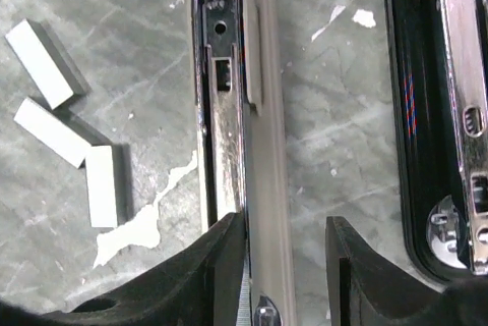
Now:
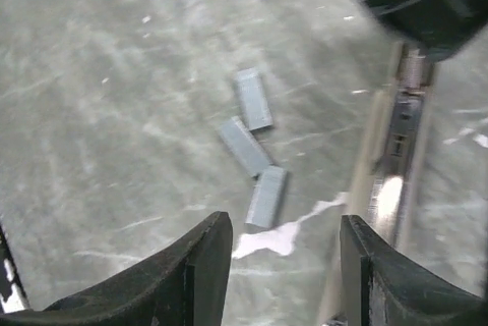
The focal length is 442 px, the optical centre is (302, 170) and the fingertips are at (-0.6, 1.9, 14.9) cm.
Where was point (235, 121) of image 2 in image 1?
[29, 103]
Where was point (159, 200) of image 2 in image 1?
out of view
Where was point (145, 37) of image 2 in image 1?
out of view
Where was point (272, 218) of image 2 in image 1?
[119, 208]
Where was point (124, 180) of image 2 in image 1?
out of view
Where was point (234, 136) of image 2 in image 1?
[37, 121]
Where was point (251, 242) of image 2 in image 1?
[111, 243]
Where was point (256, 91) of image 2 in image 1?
[40, 52]
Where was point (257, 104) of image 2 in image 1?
[49, 69]
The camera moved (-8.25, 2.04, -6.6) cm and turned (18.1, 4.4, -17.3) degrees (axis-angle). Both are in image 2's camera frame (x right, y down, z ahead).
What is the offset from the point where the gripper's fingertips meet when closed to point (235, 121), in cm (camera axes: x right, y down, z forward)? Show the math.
Same point in image 1: (29, 103)
Lens distortion: small
With the camera's turn undone = (29, 103) rotated by (-18.1, -4.4, 17.3) degrees = (1, 156)
Shift in x = 1 - 235 = -234 px
Pixels from centre = 1 - 302 = -301 px
Depth = (focal length × move right - pixels from centre × move ahead) / shift = (442 × (-8.25) - (-301) × (-6.6)) / (-234) = (-3646.5 - 1986.6) / (-234) = -5633.1 / (-234) = 24.1 cm
Right of the camera = (x - centre x) × depth / focal length = (235 - 302) × 24.1 / 442 = -3.7 cm
Down from the camera = (y - centre y) × depth / focal length = (121 - 170) × 24.1 / 442 = -2.7 cm
From the fingertips = (right, down, depth) - fingertips = (-3.7, -2.7, 24.1) - (-0.6, 1.9, 14.9) = (-3.1, -4.6, 9.2) cm
Would closing now pinch that exact spot? no
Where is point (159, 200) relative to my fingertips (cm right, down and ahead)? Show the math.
Same point in image 1: out of view, so can't triangulate
Estimated depth ≈ 23.7 cm
Right of the camera = (x - centre x) × depth / focal length = (159 - 302) × 23.7 / 442 = -7.7 cm
Down from the camera = (y - centre y) × depth / focal length = (200 - 170) × 23.7 / 442 = 1.6 cm
From the fingertips = (right, down, depth) - fingertips = (-7.7, 1.6, 23.7) - (-0.6, 1.9, 14.9) = (-7.1, -0.3, 8.8) cm
Would closing now pinch that exact spot? no
